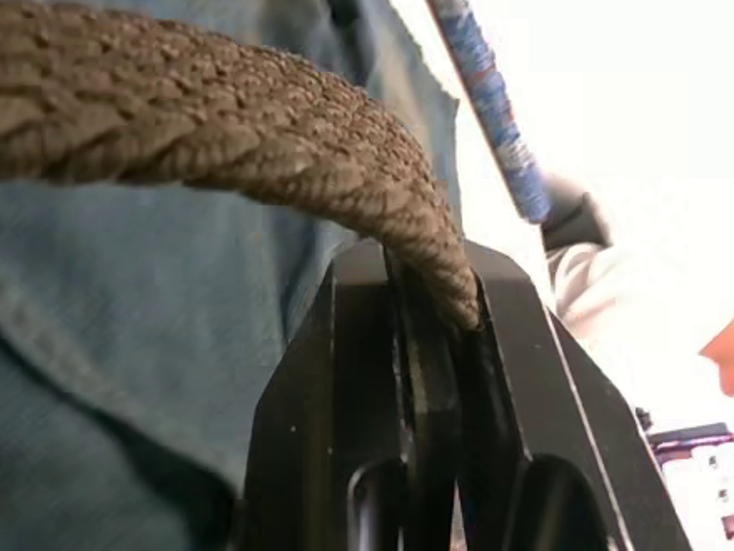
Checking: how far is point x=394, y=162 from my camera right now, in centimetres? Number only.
6.2
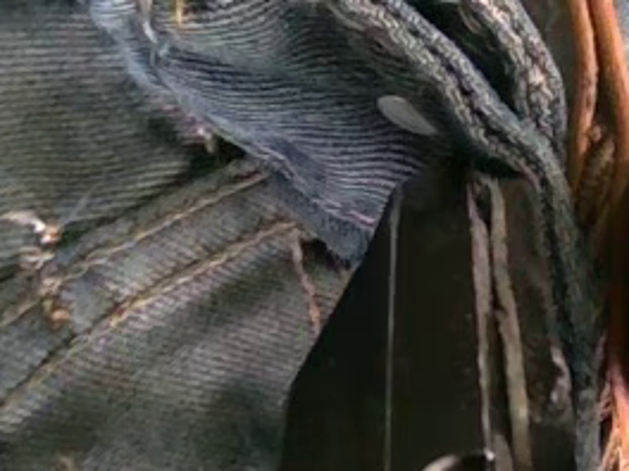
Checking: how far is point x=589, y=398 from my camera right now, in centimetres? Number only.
8.1
